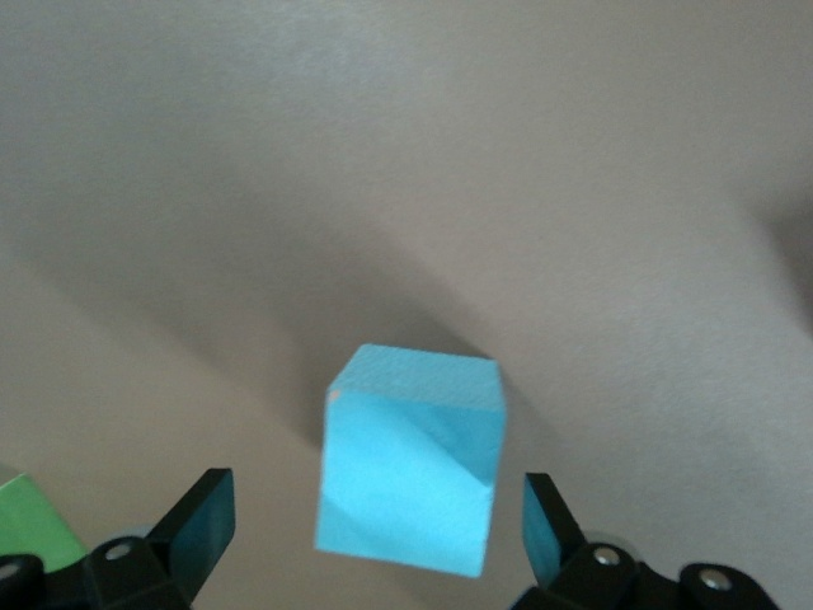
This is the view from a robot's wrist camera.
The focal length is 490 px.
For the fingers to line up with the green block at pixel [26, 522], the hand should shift 17.9 centimetres to the left.
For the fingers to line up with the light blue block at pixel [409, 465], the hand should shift 1.0 centimetres to the right.
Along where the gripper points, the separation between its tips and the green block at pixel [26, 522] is 7.2 centimetres.
